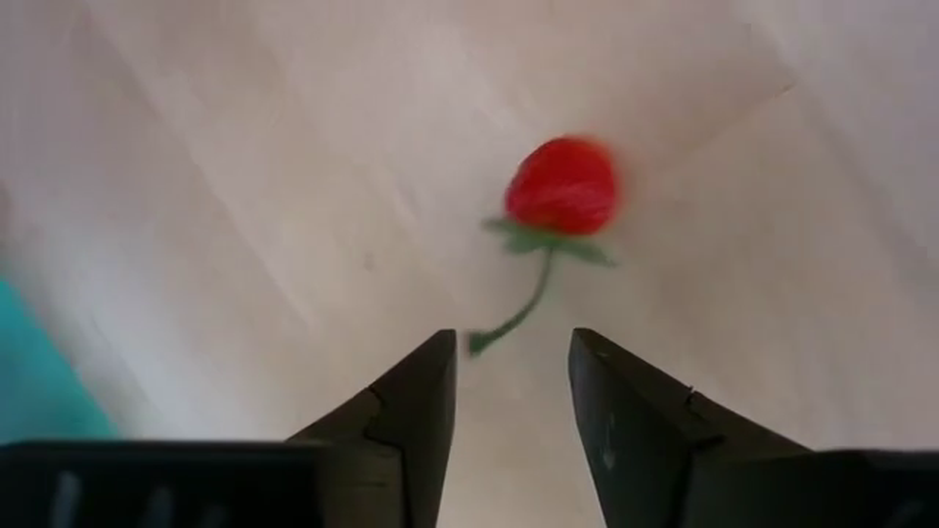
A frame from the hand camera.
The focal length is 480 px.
sideways move to the lone red strawberry at (x=562, y=187) (m; count right as positive): 0.009
the lone red strawberry at (x=562, y=187) vertical misalignment, end effector frame (m; positive means down): -0.037
